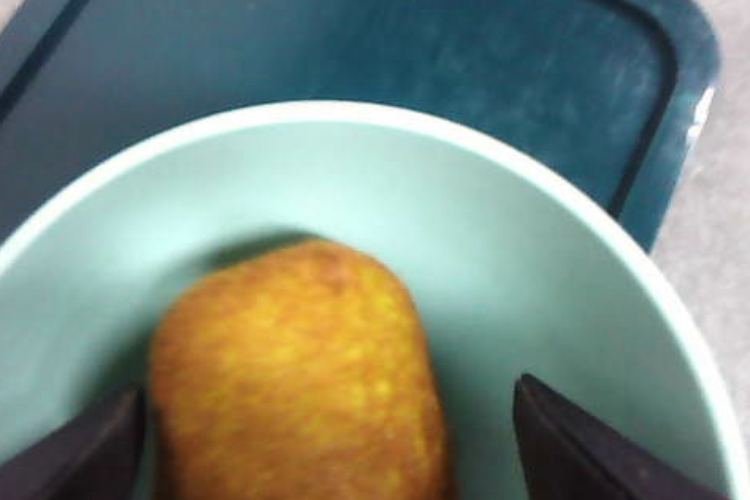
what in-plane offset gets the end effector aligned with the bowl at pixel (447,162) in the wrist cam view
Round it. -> right by 2 cm, then up by 4 cm
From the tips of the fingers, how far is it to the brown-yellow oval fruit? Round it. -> 1 cm
